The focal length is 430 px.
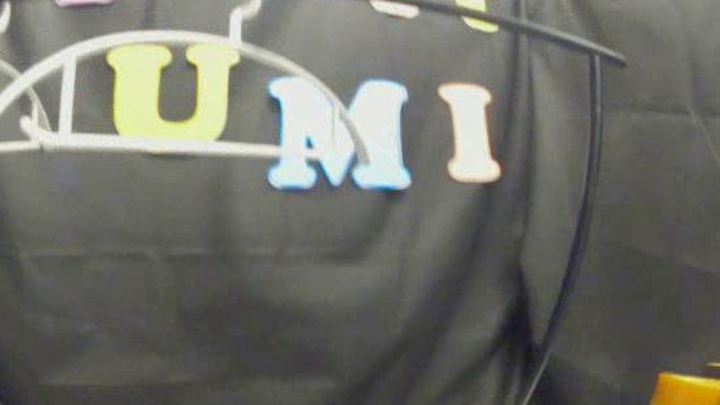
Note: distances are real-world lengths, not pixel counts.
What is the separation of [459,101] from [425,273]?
495 millimetres

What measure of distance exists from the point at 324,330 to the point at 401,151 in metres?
0.504

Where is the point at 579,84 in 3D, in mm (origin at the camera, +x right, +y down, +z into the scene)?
(585, -339, 951)

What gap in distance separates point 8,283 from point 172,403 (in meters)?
0.500

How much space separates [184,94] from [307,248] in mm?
488

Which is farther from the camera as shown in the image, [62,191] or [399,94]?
[399,94]

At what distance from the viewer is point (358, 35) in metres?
0.989

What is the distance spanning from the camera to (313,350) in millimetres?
899

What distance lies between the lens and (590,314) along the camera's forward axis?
96.2 cm

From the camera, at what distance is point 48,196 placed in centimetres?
71.7

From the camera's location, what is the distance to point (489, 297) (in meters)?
1.101

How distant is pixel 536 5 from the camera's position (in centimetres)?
95.0

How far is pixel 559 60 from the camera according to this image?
0.986 m

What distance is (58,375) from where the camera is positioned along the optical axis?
722 millimetres

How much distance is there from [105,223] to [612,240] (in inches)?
47.15

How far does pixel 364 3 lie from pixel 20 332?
126.7 centimetres

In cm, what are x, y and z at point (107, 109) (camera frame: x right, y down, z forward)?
(-55.2, -25.1, 80.7)

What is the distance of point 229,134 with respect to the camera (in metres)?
0.914

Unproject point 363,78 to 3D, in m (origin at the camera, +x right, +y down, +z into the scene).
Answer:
(0.020, -0.339, 0.993)
